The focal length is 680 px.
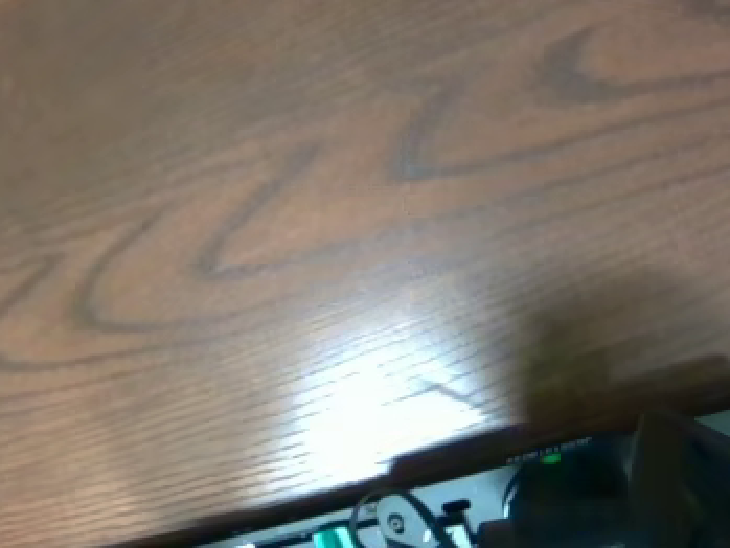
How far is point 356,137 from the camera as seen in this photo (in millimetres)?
399

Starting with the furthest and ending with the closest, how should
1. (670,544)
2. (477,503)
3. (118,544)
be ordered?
(118,544), (477,503), (670,544)

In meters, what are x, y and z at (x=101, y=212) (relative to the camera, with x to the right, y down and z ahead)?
(-0.175, -0.041, 0.431)

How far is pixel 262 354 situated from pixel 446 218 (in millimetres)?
140

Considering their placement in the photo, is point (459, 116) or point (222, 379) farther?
point (222, 379)

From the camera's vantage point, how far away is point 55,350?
448mm

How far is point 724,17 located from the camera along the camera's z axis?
1.191 ft

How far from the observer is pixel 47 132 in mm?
431

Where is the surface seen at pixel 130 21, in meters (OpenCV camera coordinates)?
(-0.151, -0.163, 0.414)

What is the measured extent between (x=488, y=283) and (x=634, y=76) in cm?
13.3

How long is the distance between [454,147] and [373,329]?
11.6cm

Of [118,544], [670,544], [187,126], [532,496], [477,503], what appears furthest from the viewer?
[118,544]

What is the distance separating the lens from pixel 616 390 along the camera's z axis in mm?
393

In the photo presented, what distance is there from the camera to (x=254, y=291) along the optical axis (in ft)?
1.379

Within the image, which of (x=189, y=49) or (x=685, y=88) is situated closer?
(x=685, y=88)

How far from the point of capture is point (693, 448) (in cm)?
9.0

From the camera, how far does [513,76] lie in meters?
0.382

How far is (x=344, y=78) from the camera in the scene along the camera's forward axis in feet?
1.301

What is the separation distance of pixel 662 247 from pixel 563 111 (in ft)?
0.289

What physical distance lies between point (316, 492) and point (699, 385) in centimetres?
22.3

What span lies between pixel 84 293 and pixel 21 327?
0.057 m

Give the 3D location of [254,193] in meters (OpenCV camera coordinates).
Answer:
(-0.069, -0.050, 0.413)
